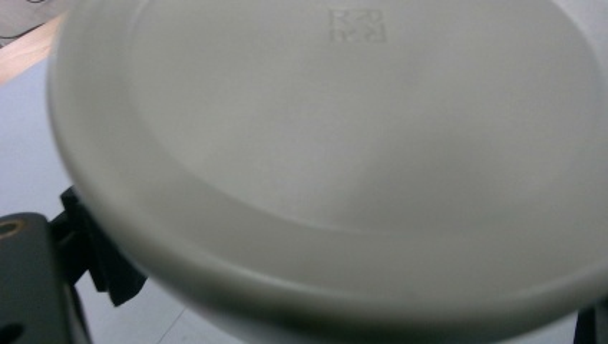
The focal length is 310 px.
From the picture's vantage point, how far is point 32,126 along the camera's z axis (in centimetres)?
27.3

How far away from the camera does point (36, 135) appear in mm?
267

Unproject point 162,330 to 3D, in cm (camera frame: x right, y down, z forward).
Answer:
(-8.3, 9.4, 18.2)

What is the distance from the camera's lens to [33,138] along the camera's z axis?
0.27 metres

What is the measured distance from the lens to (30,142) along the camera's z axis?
0.861 feet

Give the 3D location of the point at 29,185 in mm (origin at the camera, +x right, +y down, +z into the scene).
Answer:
(-213, 11, 240)

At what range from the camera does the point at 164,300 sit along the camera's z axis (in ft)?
0.63

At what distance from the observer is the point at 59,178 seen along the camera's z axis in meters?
0.24

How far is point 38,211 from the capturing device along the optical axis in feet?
0.75

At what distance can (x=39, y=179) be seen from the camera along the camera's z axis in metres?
0.24

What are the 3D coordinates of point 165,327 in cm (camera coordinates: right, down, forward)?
(-8.1, 9.3, 18.3)

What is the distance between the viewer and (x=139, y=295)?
0.635 ft
